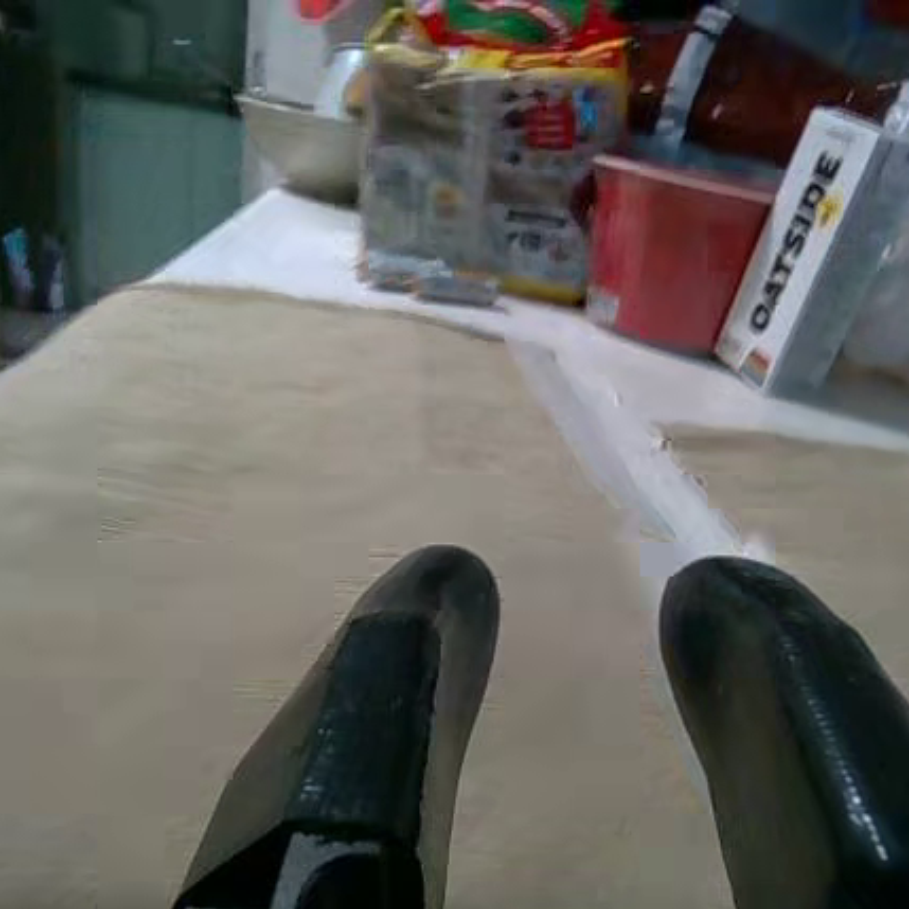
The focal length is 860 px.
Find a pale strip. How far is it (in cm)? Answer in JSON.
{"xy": [632, 467], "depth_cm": 27.4}
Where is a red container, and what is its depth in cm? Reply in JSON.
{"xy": [676, 255], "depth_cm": 41.4}
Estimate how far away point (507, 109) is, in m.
0.455
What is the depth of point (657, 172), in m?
0.403
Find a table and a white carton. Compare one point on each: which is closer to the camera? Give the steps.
Table: pixel (147, 549), depth ≈ 17.4 cm
White carton: pixel (812, 244), depth ≈ 37.3 cm
Comparison: 17.4 < 37.3
Closer to the camera: table
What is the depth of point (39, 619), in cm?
14.7
